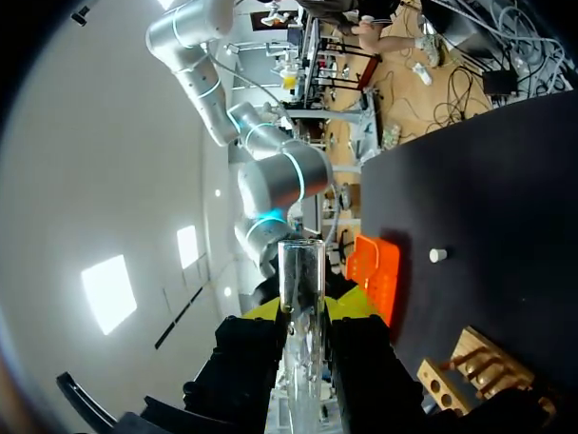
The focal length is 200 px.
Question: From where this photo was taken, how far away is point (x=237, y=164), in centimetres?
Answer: 521.5 cm

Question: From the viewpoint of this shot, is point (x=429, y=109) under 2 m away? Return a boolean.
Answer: true

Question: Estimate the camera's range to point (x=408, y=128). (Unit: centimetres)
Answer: 135.0 cm

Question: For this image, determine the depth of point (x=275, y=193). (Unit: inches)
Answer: 13.6 in

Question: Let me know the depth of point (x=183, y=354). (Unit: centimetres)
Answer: 215.9 cm

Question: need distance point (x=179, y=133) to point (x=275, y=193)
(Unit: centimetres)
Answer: 311.8 cm

